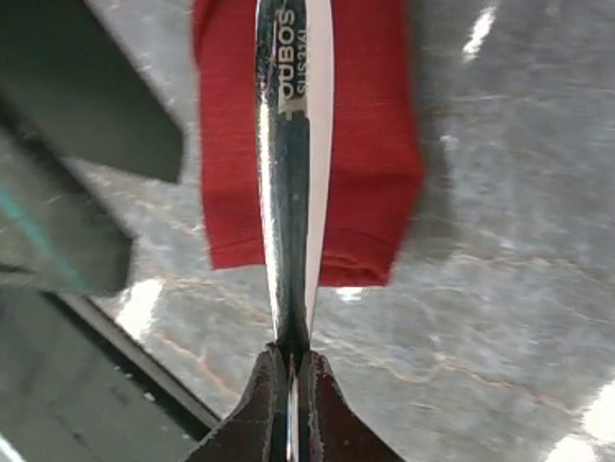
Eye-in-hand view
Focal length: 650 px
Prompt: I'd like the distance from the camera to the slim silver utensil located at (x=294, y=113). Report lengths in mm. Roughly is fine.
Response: ~124 mm.

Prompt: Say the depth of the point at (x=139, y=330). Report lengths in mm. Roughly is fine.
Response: ~334 mm.

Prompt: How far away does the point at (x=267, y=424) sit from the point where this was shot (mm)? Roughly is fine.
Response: ~99 mm.

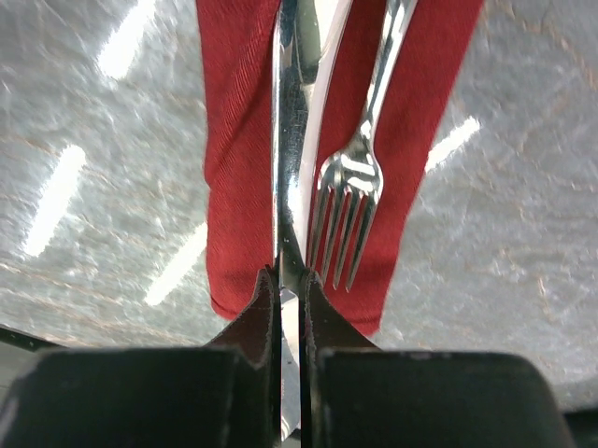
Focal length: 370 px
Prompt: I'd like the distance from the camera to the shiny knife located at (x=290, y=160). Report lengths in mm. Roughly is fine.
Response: ~118 mm.

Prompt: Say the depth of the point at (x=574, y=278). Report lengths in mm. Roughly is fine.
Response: ~212 mm.

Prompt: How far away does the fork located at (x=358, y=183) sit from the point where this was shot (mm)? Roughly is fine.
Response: ~154 mm.

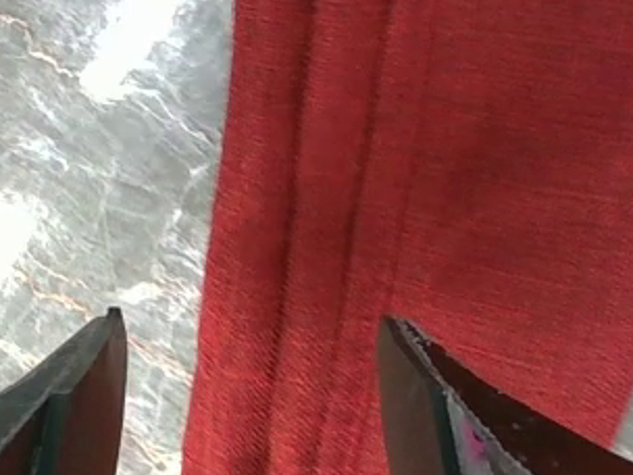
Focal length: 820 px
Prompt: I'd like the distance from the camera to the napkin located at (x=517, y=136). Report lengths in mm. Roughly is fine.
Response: ~145 mm.

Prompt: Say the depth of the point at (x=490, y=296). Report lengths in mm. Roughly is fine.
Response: ~158 mm.

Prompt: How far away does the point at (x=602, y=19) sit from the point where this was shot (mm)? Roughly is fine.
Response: ~135 mm.

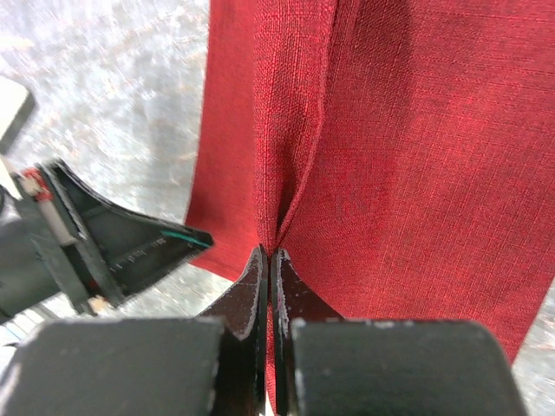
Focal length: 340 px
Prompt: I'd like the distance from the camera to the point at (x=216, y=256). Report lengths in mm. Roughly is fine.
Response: ~303 mm.

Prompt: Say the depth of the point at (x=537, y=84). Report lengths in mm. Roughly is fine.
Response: ~168 mm.

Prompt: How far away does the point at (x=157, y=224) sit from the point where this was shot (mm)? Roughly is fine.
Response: ~242 mm.

